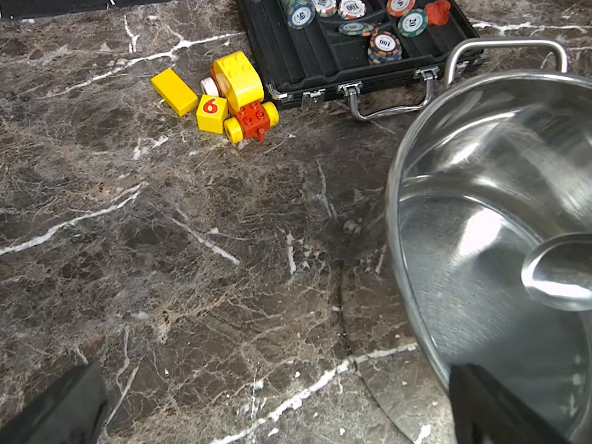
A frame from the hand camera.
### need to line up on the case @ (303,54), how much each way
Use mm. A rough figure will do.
Move 39 mm right and 8 mm up to align with the case @ (303,54).

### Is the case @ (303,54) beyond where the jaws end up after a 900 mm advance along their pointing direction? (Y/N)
N

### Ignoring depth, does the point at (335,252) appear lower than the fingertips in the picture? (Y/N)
N.

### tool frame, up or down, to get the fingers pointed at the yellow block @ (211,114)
To aim directly at the yellow block @ (211,114), the end effector must shift, in its own frame, down.

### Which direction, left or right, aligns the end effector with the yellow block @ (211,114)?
I'd say left.

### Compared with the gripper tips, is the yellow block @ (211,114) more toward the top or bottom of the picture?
The yellow block @ (211,114) is closer to the top edge than the gripper tips.

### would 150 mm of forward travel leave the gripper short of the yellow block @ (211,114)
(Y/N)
Y

